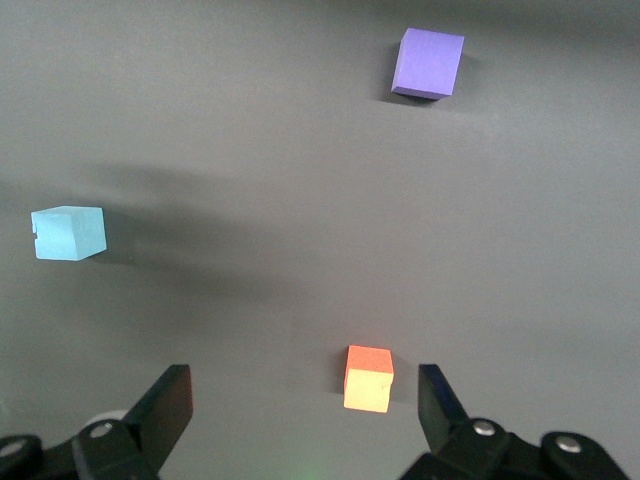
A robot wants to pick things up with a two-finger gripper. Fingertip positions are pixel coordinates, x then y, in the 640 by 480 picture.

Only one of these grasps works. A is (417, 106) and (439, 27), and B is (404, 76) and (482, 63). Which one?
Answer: A

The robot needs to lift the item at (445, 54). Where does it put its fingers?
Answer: [[389, 61], [459, 73]]

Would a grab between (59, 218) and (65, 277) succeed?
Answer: No

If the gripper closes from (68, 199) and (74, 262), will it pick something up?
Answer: Yes

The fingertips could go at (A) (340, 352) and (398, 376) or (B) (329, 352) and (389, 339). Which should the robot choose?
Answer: A

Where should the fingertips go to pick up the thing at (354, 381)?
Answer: [[339, 373], [394, 380]]

